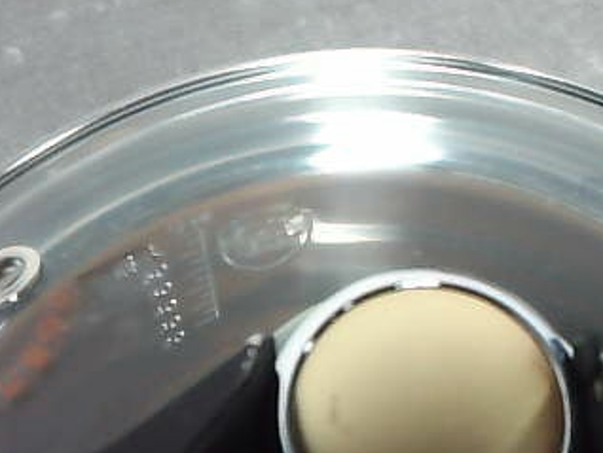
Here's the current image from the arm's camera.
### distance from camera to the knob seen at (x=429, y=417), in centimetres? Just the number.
11.7

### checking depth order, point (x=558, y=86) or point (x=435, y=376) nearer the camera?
point (x=435, y=376)

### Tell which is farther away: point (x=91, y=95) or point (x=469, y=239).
point (x=91, y=95)

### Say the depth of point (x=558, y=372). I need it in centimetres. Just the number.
11.9

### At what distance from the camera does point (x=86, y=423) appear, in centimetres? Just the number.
17.3

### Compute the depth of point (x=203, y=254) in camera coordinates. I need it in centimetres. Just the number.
18.7

